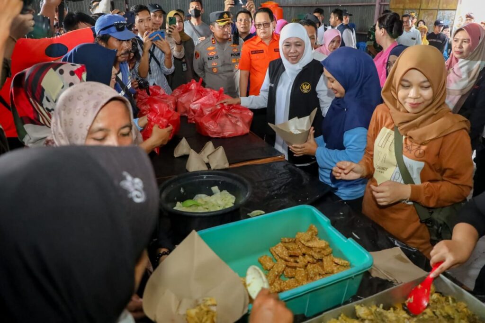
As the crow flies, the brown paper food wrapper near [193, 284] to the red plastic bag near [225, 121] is 1.46 metres.
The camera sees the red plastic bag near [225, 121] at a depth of 2.56 metres.
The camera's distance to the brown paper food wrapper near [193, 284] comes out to 1.22 metres.
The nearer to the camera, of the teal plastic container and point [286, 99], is the teal plastic container.
